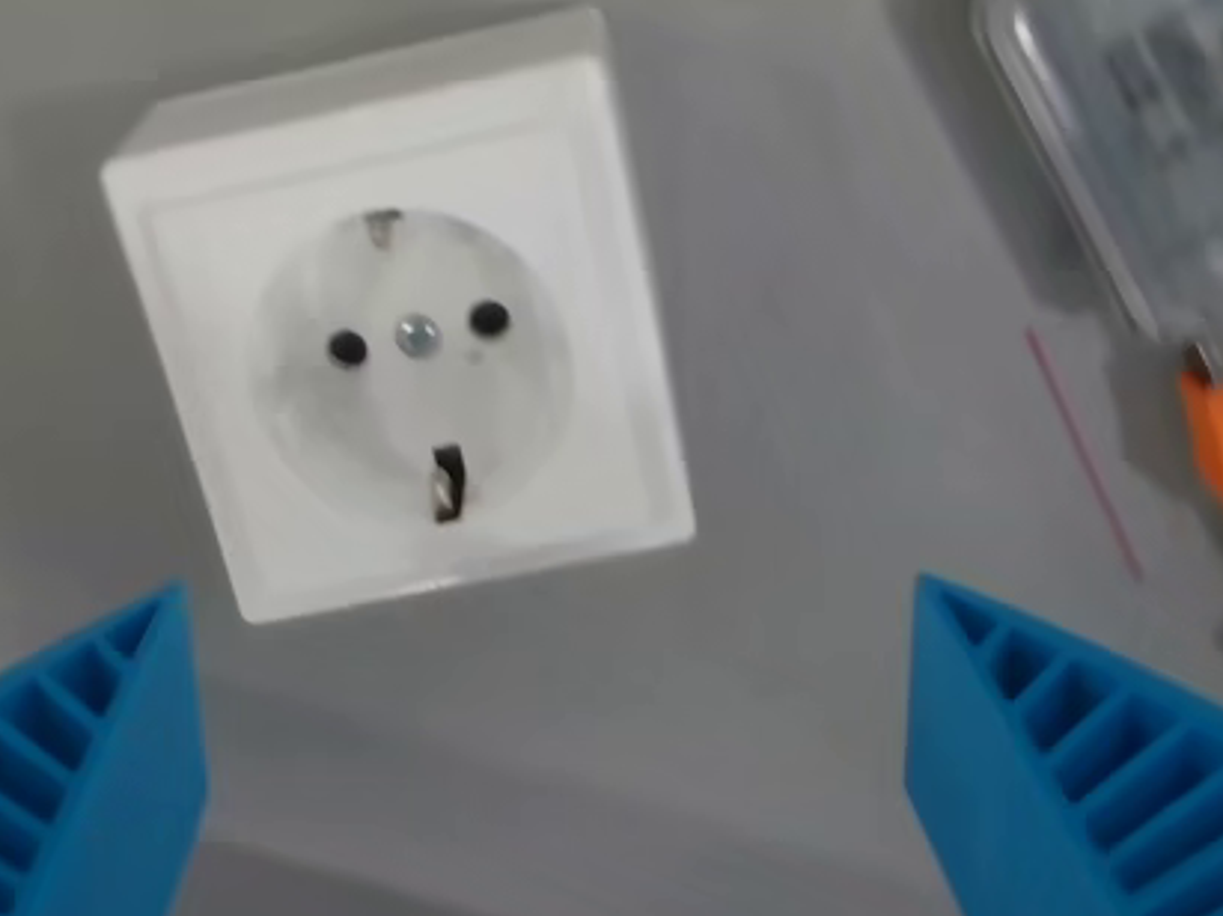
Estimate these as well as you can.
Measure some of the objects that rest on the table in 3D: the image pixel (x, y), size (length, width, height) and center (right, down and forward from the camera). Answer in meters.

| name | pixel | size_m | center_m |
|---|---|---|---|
| white power socket | [400, 304] | [0.062, 0.060, 0.050] | [-0.025, -0.021, 0.243] |

